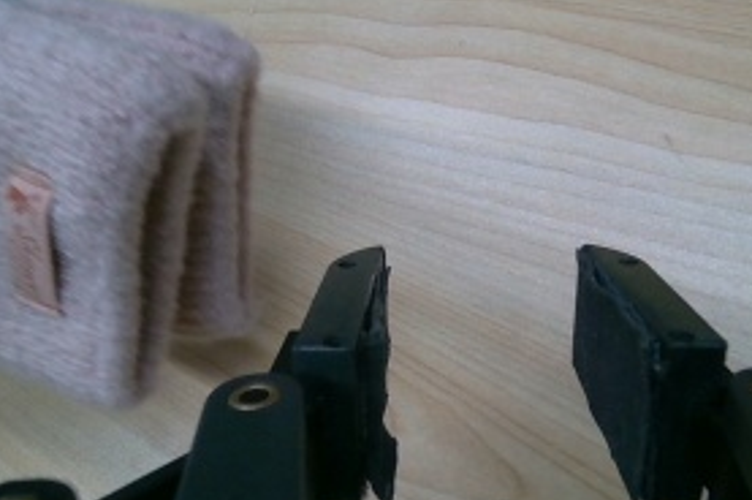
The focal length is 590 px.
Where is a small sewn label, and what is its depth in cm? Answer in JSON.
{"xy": [28, 197], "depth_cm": 11.4}
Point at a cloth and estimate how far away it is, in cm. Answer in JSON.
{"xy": [55, 104], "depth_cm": 11.0}
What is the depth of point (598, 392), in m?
0.09
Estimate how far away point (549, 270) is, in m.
0.16
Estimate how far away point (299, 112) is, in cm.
20.7
